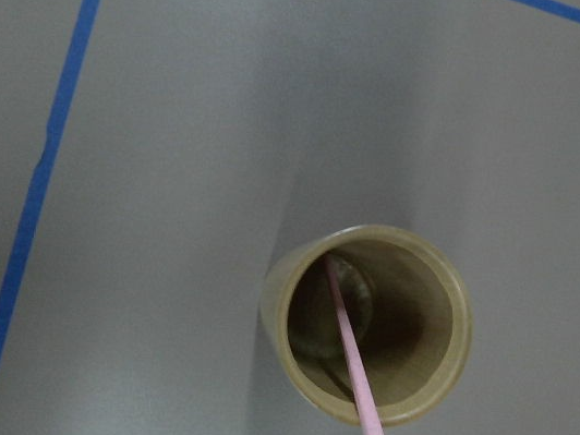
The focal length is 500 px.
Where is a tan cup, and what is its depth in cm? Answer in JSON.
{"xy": [406, 295], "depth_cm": 26.3}
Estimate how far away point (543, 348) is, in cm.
35.3
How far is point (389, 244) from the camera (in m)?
0.217
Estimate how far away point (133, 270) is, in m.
0.312
